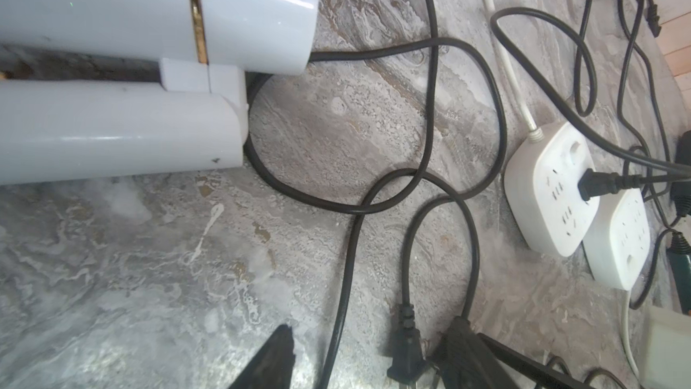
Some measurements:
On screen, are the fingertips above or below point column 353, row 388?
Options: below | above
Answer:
above
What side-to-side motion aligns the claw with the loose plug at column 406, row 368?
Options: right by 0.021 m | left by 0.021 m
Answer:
right by 0.021 m
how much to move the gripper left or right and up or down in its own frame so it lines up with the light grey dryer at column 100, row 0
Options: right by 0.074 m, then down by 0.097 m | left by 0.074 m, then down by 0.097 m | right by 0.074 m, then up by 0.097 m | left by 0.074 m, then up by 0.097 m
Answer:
left by 0.074 m, then up by 0.097 m
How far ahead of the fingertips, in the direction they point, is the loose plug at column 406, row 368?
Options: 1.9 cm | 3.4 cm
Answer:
3.4 cm
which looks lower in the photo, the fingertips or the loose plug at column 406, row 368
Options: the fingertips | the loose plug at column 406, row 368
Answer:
the loose plug at column 406, row 368
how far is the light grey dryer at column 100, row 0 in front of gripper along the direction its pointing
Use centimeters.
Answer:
2.4 cm
